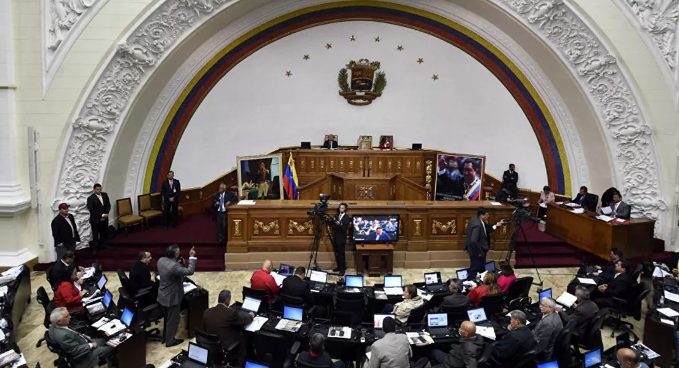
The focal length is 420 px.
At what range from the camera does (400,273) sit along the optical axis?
834 cm

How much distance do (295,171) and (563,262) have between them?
24.8 feet

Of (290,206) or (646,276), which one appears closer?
(646,276)

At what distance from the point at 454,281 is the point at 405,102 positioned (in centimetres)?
925

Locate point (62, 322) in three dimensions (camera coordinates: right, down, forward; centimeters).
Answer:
(-289, 145, 451)

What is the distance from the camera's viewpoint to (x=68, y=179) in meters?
8.92

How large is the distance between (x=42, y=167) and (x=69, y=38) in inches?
106

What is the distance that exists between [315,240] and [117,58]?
18.7ft

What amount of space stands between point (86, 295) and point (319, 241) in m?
3.92

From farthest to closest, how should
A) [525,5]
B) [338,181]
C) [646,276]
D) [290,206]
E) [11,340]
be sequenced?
[338,181]
[525,5]
[290,206]
[646,276]
[11,340]

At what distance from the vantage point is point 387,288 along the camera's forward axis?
20.1ft

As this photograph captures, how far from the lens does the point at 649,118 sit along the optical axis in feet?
31.3

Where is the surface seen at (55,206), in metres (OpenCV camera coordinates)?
(-5.82, 0.45, 8.82)

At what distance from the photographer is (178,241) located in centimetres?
941

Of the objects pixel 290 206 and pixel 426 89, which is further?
pixel 426 89

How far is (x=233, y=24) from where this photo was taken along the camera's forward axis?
11532mm

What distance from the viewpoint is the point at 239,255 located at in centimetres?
846

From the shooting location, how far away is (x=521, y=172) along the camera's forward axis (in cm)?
1287

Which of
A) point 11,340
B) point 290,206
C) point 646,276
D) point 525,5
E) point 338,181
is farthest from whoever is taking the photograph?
point 338,181

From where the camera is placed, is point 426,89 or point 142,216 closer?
point 142,216

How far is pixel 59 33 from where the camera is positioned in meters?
8.62

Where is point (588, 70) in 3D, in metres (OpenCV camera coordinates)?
(5.93, -2.70, 9.86)

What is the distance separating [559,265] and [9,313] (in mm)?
9565
